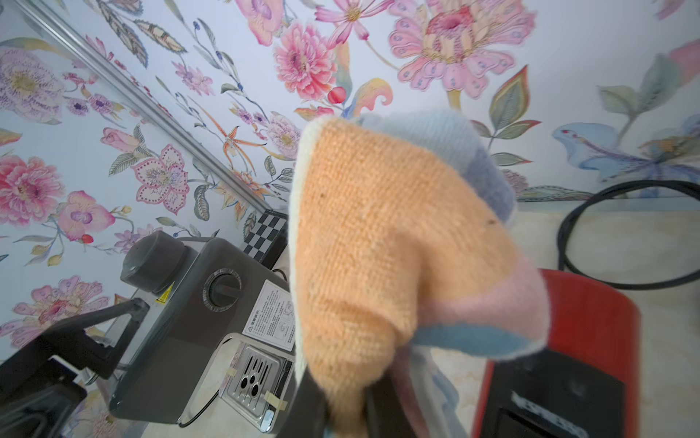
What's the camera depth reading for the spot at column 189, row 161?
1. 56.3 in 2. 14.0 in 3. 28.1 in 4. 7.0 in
3
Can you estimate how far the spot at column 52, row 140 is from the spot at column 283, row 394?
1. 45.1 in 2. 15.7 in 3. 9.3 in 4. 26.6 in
4
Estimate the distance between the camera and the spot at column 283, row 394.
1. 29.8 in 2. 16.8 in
2
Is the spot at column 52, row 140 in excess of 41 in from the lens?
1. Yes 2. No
2
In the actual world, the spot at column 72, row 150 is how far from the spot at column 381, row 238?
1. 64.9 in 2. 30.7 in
2
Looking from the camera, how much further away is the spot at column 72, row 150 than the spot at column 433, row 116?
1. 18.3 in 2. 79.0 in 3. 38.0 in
1
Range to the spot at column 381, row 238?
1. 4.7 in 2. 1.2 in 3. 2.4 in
3
